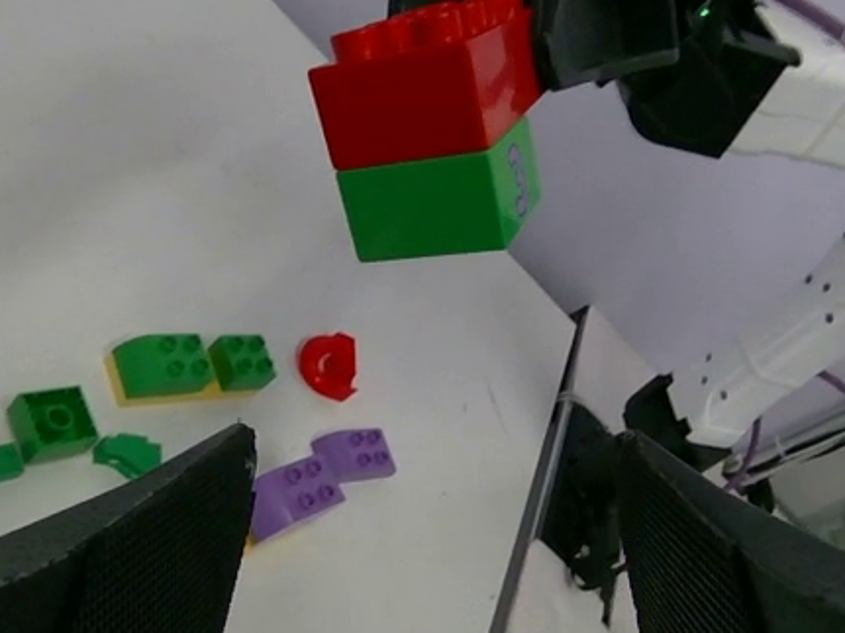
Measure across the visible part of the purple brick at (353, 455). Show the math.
Actual size ≈ 3.3 cm
Opposite edges: (350, 432), (357, 480)
Size in pixels = √((357 − 350)² + (480 − 432)²) = 49 px
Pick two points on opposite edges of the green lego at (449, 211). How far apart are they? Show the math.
Actual size ≈ 1.8 cm
Opposite edges: (434, 159), (461, 252)
Size in pixels = √((461 − 434)² + (252 − 159)²) = 97 px
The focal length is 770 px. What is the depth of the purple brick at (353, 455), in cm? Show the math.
Depth = focal length × actual size ÷ size in pixels = 770 × 3.3 ÷ 49 = 51.9 cm
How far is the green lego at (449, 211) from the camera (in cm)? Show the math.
Depth = focal length × actual size ÷ size in pixels = 770 × 1.8 ÷ 97 = 14.3 cm
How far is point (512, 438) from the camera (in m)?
0.703
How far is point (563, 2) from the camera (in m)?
0.171
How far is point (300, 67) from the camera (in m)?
0.769
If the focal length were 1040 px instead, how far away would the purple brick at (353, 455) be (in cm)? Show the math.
Depth = focal length × actual size ÷ size in pixels = 1040 × 3.3 ÷ 49 = 70.0 cm
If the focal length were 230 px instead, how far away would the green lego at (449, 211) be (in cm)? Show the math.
Depth = focal length × actual size ÷ size in pixels = 230 × 1.8 ÷ 97 = 4.3 cm
